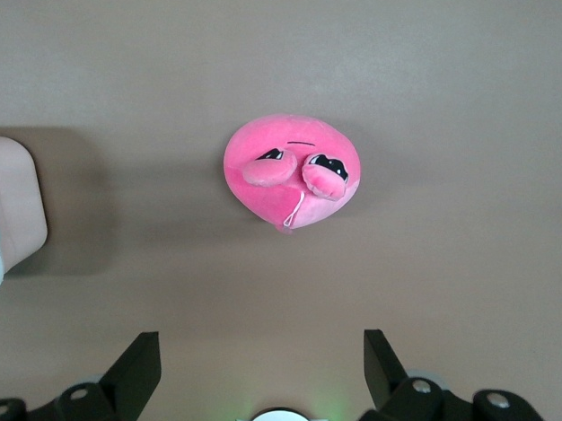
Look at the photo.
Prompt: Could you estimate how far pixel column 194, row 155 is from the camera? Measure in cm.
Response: 55.6 cm.

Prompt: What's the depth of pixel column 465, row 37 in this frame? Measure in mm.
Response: 494 mm.

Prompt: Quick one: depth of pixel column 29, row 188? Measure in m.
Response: 0.545 m.

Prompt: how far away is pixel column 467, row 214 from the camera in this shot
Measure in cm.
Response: 56.3 cm.

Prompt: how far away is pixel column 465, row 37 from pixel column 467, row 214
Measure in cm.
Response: 26.8 cm.

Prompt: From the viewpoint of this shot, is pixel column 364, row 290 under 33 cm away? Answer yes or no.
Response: No.

